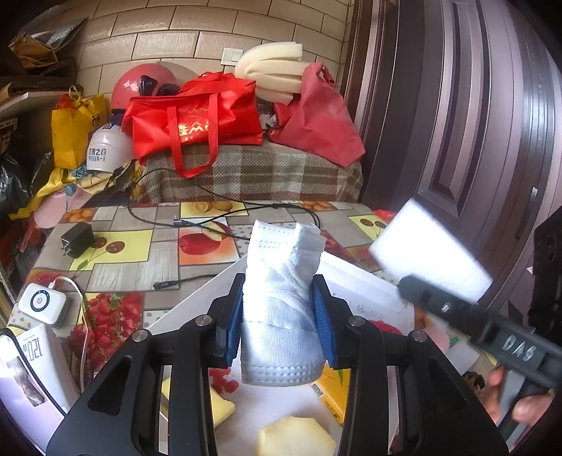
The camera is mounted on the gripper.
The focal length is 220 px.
**Question:** How far off is the spot at pixel (x=325, y=309) from whoever took this picture, in inches? Tell me briefly.
**Answer:** Roughly 3.2 inches.

**Question:** Give me the depth of the spot at pixel (x=450, y=247). [inches] Tell me briefly.
**Answer:** About 4.0 inches.

**Question:** Is the spot at pixel (x=203, y=229) or is the spot at pixel (x=290, y=251) the farther one from the camera? Tell me briefly.
**Answer:** Probably the spot at pixel (x=203, y=229).

**Question:** Compare the depth of the spot at pixel (x=144, y=257) and the spot at pixel (x=296, y=130); which is closer to the camera? Tell me briefly.
**Answer:** Should be the spot at pixel (x=144, y=257).

**Question:** For this image, determine the depth of the spot at pixel (x=226, y=129). [inches] Tell me briefly.
**Answer:** Maybe 20.1 inches.

